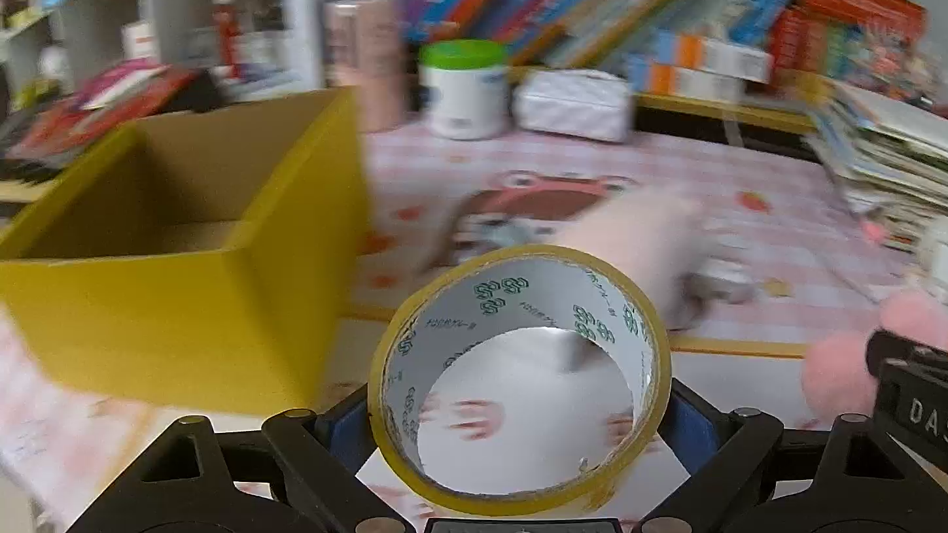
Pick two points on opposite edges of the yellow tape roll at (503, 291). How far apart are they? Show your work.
Physical span ≈ 8.0 cm
Edges: (368, 406), (670, 356)
Span in the image = √((670 − 368)² + (406 − 356)²) = 306 px
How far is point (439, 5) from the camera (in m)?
0.596
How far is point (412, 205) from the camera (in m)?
0.420
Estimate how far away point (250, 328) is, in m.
0.196
